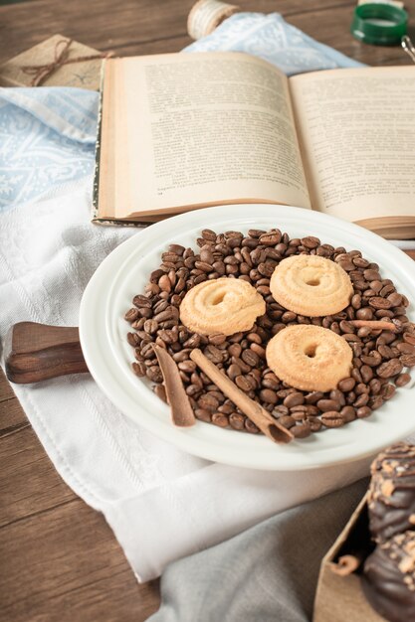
The book page located at (204,133): how wide? Give it in inches. Leave out the unit.
5.0
Confirm or deny: the ring-shaped cookie located at (310,357) is wider than 3 inches.
no
Which is farther away in this picture, the cinnamon stick located at (243,400) or the book page located at (204,133)?
book page
How far back from the lens is the ring-shaped cookie located at (310,357)? Give it in inches. Leave out the unit.
24.9
